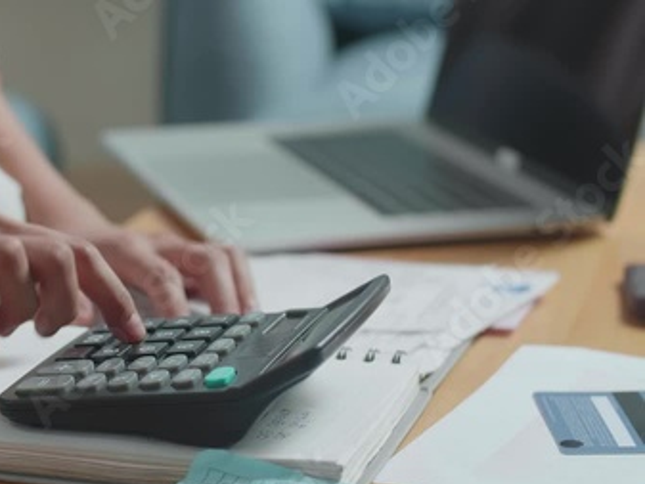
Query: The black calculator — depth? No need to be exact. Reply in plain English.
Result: Measured from the camera, the black calculator is 3 feet away.
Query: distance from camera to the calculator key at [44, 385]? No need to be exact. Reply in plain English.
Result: The z-distance from the camera to the calculator key at [44, 385] is 3 feet.
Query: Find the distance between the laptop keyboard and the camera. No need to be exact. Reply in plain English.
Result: The laptop keyboard lies at roughly 5 feet from the camera.
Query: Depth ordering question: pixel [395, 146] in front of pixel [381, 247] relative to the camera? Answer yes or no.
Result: No.
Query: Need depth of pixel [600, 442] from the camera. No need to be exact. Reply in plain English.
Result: In this image, the depth of pixel [600, 442] is roughly 3 feet.
